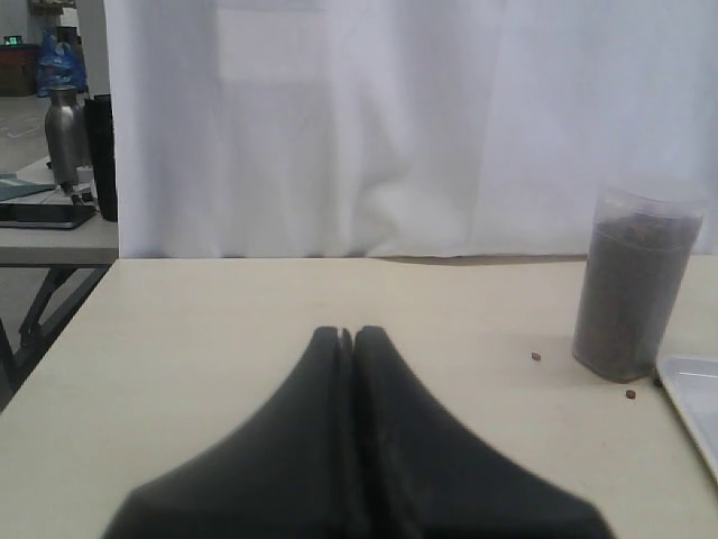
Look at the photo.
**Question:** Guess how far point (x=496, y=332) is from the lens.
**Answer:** 58.9 cm

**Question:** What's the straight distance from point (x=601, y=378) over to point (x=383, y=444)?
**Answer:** 50.8 cm

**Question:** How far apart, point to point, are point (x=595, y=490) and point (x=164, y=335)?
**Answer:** 41.7 cm

